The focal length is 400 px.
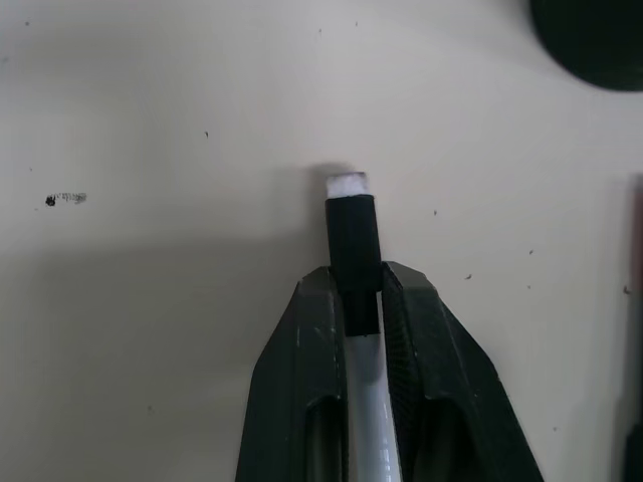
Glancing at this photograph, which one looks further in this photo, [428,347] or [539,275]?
[539,275]

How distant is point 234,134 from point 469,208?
0.220ft

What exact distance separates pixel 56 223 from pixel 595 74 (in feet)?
0.519

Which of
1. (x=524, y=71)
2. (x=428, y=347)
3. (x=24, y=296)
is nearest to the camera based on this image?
(x=428, y=347)

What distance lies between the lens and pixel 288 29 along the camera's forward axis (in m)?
0.112

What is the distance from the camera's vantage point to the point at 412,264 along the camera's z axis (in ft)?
0.341

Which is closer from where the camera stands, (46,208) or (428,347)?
(428,347)

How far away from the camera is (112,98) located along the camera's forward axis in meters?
0.104

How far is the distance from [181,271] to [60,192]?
37 millimetres

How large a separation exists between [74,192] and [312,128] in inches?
2.50

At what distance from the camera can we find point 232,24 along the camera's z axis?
0.111 m

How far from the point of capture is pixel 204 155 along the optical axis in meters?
0.104

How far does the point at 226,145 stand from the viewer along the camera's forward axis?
0.105 meters

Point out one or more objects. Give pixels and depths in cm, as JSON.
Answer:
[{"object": "white-bodied marker", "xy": [354, 235], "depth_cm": 9.8}]

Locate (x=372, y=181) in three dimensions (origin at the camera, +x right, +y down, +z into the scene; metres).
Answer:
(0.014, -0.017, 0.107)

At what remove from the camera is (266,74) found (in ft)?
0.359

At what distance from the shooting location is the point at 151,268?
9.8cm

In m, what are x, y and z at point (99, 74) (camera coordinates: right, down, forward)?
(-0.059, -0.045, 0.105)
